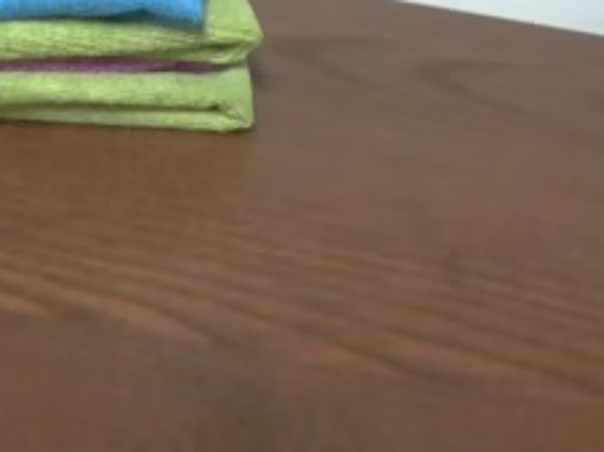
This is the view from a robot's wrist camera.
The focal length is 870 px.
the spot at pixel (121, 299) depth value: 34.1 cm
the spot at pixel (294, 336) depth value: 33.9 cm
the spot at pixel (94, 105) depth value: 42.1 cm
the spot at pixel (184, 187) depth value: 40.4 cm
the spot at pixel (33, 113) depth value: 41.9 cm
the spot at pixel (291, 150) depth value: 44.1 cm
